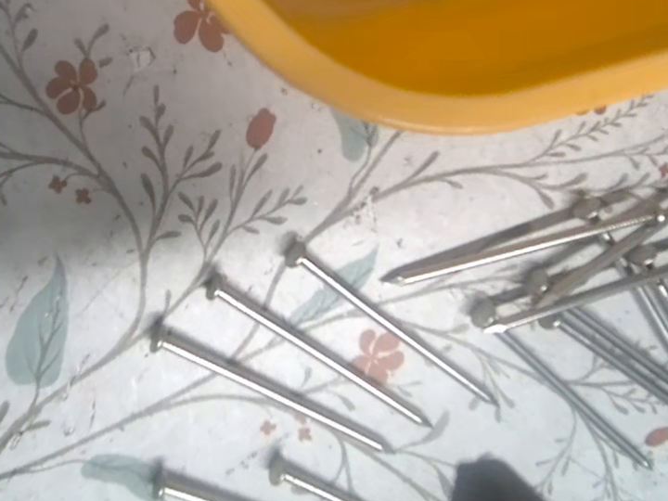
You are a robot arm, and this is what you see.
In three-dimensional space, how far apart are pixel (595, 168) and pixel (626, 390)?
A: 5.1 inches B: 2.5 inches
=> B: 2.5 inches
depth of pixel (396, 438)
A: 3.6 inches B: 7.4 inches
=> B: 7.4 inches
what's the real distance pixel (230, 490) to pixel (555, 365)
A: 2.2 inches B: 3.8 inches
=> B: 3.8 inches
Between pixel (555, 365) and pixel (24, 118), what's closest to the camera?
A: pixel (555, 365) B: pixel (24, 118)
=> B: pixel (24, 118)
